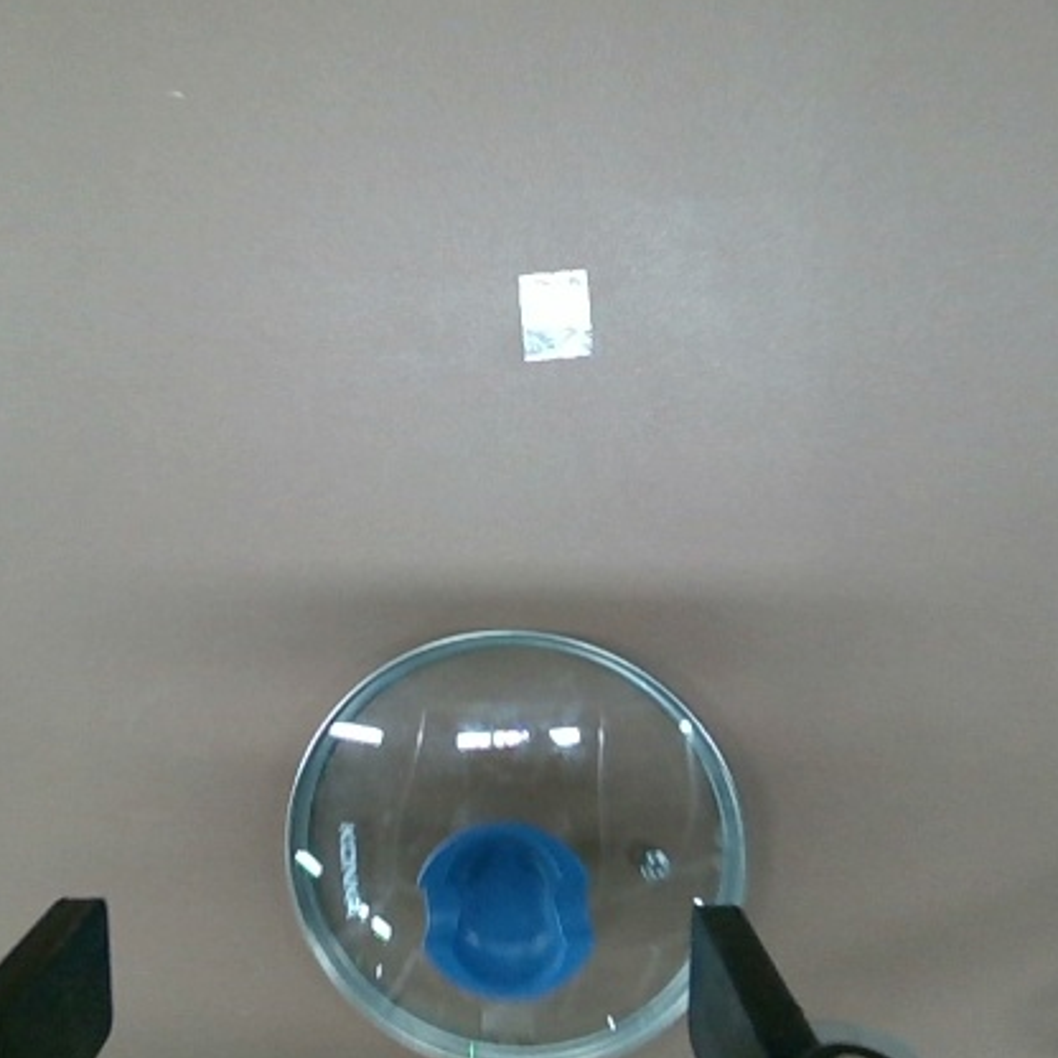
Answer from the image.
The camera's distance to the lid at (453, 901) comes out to 13 inches.
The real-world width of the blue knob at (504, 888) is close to 2 inches.
